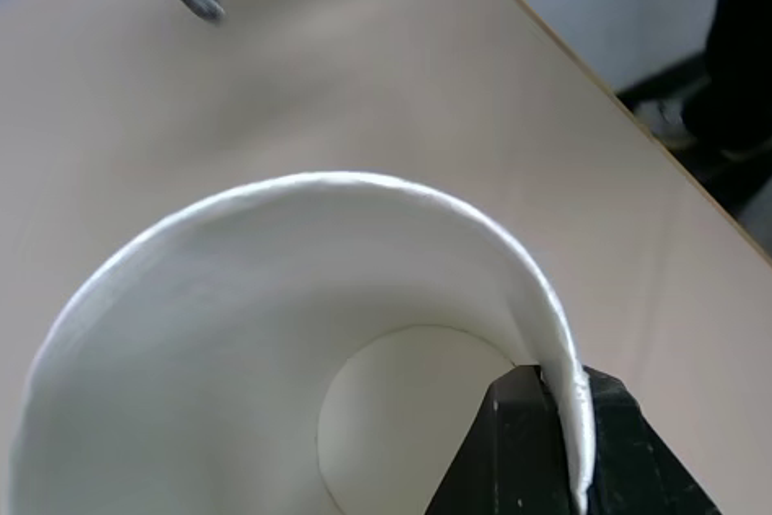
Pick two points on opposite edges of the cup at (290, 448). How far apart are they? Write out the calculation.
Physical size ≈ 6.4 cm
Edges: (13, 448), (593, 448)
Size in pixels = 593 - 13 = 580 px
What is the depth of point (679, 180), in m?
0.322
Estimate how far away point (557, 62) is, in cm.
36.3
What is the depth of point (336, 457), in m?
0.134
